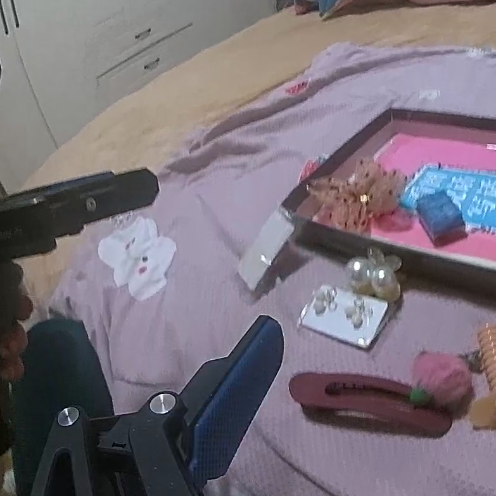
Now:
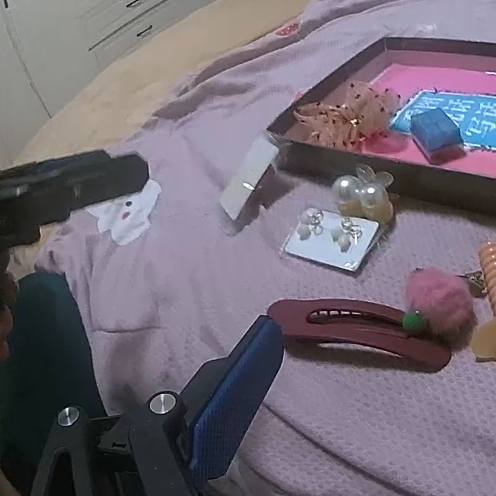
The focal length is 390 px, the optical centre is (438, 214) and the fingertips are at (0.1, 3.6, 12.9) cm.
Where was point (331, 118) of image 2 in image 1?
[342, 195]
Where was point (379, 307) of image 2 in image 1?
[388, 382]
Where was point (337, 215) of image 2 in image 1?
[350, 293]
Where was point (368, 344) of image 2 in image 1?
[379, 414]
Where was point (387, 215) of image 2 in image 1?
[395, 295]
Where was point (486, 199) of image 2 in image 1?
[484, 282]
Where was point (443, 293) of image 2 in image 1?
[446, 374]
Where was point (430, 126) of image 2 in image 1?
[434, 209]
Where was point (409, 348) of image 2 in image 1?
[415, 417]
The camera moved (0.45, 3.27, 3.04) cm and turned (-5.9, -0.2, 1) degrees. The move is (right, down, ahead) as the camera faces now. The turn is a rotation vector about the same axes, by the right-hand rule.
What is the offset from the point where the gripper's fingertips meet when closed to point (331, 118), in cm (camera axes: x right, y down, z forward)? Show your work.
In image 1: (342, 195)
Lens distortion: too large to triangulate
Depth ≈ 34.5 cm
Right of the camera ≈ -9.9 cm
Down from the camera ≈ -9.0 cm
From the fingertips = (right, down, depth) − fingertips = (-9.9, -9.0, 34.5) − (0.1, 3.6, 12.9) = (-10.0, -12.6, 21.6) cm
Would the fingertips close on that exact spot? no
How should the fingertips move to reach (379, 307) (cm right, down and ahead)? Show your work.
In image 1: (388, 382)
Lens distortion: too large to triangulate
Depth ≈ 22.1 cm
Right of the camera = (x − centre x) × depth / focal length = (379 − 438) × 22.1 / 390 = -3.3 cm
Down from the camera = (y − centre y) × depth / focal length = (307 − 214) × 22.1 / 390 = 5.3 cm
From the fingertips = (right, down, depth) − fingertips = (-3.3, 5.3, 22.1) − (0.1, 3.6, 12.9) = (-3.4, 1.7, 9.2) cm
Would the fingertips close on that exact spot? no
